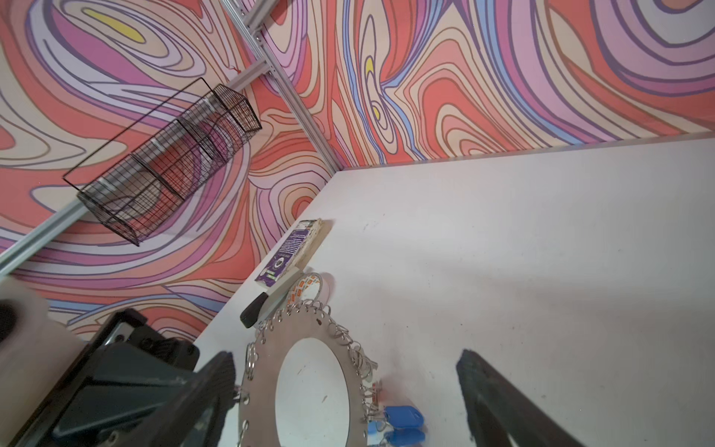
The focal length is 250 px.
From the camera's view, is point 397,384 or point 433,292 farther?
point 433,292

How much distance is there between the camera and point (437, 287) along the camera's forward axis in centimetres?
36.4

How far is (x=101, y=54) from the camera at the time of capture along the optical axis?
536 millimetres

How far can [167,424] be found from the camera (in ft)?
0.20

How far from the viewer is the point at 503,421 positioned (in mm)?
69

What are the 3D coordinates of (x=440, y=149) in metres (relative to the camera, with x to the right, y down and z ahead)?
(0.234, -0.164, 0.599)

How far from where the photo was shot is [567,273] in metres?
0.29

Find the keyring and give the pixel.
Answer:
[263, 371]

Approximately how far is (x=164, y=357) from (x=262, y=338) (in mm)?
95

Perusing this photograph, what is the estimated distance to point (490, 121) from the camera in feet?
1.60

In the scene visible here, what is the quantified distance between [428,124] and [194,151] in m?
0.57

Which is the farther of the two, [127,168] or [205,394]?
[127,168]

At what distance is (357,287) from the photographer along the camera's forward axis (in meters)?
0.45

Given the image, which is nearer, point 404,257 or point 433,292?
point 433,292

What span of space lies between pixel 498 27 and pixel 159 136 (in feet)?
2.29

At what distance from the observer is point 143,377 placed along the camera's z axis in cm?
14.1

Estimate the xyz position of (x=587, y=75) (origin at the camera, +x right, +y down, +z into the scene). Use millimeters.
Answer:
(352, -198, 359)

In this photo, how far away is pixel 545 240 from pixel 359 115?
0.52m
